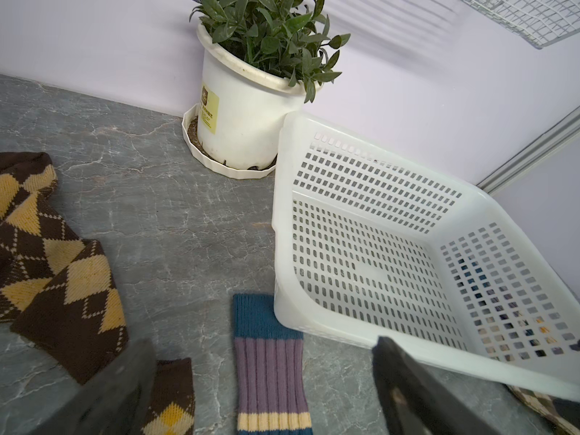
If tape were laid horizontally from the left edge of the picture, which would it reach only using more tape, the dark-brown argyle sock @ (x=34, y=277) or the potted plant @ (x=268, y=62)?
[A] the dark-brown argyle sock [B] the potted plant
B
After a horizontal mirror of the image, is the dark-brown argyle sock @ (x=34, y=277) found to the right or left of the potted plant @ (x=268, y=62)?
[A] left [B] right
B
